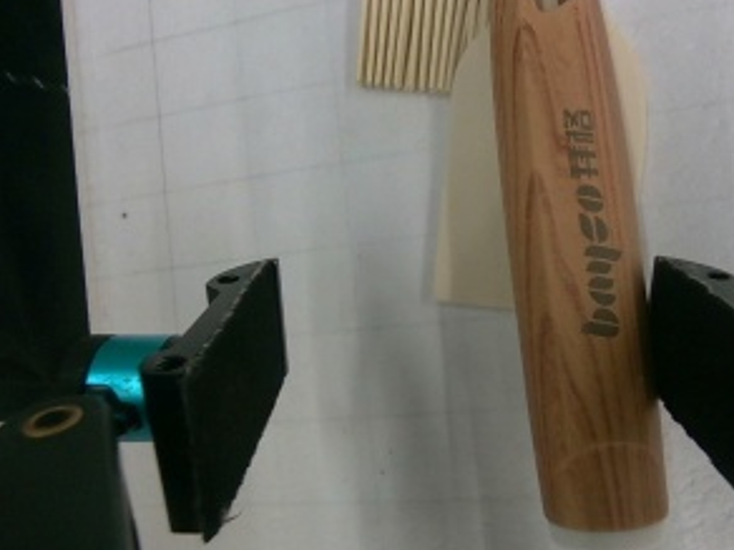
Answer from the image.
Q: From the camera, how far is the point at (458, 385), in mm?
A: Approximately 121 millimeters.
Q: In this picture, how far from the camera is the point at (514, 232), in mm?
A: About 97 millimeters from the camera.
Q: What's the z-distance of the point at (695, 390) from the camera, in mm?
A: Depth: 72 millimeters.
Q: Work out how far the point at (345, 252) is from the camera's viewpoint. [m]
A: Its depth is about 0.129 meters.
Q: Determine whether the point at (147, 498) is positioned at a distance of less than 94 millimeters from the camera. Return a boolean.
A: False
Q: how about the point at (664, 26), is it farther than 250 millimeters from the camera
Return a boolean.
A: False
